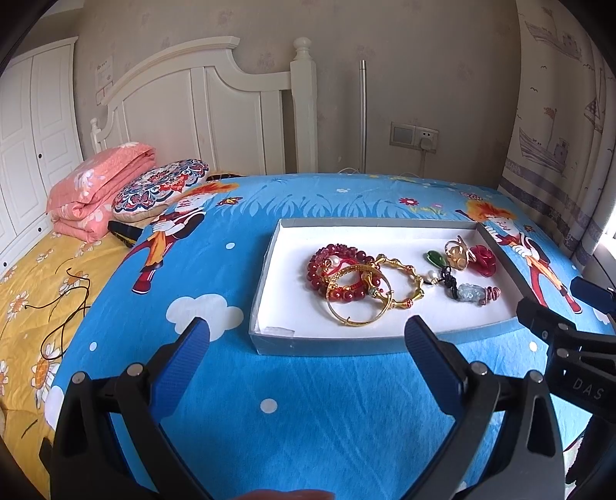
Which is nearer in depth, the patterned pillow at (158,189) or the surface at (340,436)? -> the surface at (340,436)
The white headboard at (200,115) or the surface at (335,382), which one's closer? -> the surface at (335,382)
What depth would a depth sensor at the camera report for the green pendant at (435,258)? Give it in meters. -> roughly 0.259 metres
